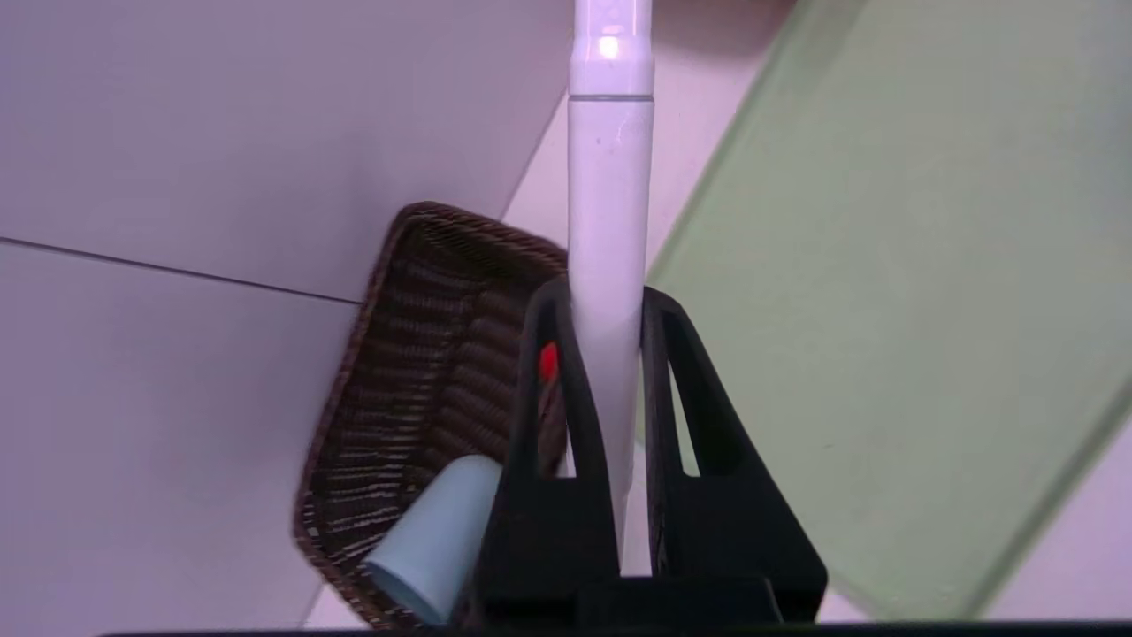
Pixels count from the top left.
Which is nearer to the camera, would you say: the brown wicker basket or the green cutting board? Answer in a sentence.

It's the green cutting board.

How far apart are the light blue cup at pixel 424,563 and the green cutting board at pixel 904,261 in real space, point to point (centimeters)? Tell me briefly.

Straight line: 35.7 cm.

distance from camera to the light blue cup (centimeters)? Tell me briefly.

Somewhere near 37.4 cm.

